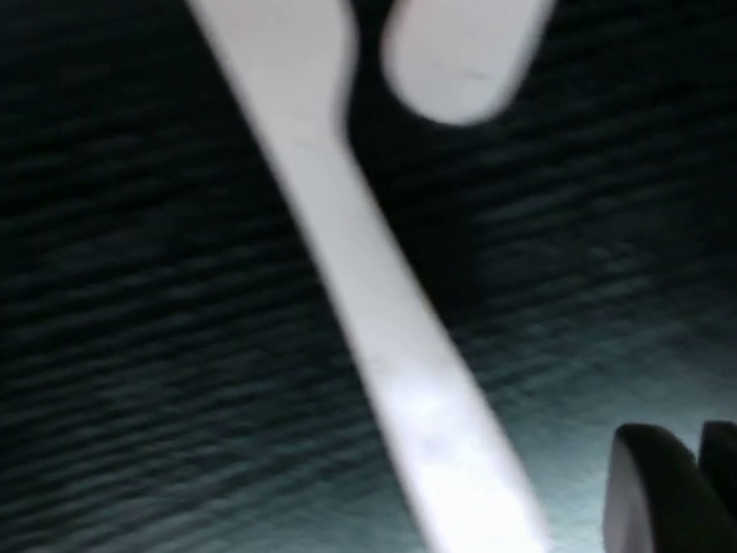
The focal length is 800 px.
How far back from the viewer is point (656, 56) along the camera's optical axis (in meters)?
0.17

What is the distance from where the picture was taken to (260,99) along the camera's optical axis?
0.16 meters

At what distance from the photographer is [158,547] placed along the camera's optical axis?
0.541ft

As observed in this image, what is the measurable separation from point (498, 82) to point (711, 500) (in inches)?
3.97

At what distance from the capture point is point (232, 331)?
0.16 metres

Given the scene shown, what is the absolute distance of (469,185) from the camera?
0.17 m

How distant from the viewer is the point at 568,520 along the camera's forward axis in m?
0.18

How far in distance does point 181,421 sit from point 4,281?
1.71 inches

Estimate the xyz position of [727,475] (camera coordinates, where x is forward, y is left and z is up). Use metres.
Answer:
(0.102, -0.046, -0.025)

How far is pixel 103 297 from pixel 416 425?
0.228 feet

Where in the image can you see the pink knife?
(353, 258)

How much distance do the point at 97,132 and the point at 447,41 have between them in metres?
0.07

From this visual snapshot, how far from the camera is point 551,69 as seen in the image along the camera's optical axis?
0.17 metres

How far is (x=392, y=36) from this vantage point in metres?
0.16

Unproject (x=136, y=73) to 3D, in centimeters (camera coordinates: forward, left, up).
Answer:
(15.3, 4.4, 3.9)
